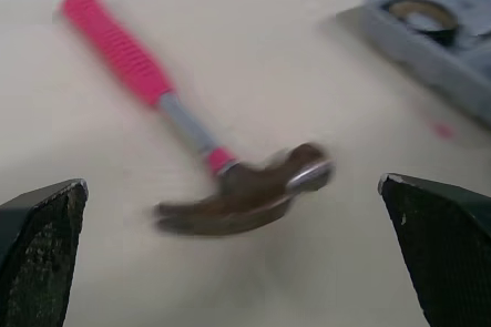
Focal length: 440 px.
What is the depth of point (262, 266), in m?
0.147
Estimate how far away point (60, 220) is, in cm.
8.5
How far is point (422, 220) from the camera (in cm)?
8.7
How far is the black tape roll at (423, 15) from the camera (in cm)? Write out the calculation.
True size ≈ 3.9 cm
Opposite edges: (393, 0), (457, 33)
Size in the image = √((457 − 393)² + (33 − 0)²) = 72 px
Distance from the camera = focal length × true size / size in the image = 440 × 3.9 / 72 = 23.8 cm
